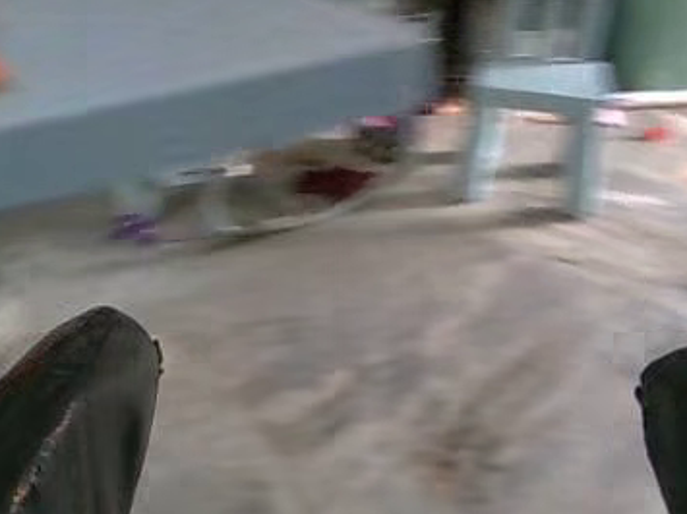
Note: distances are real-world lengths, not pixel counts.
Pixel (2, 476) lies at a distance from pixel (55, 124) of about 13.9 inches.
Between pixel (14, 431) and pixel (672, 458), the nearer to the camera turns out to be pixel (14, 431).
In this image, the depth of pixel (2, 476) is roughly 2.5 inches.
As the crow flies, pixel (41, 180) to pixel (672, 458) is 14.1 inches.
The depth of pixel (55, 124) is 15.3 inches.
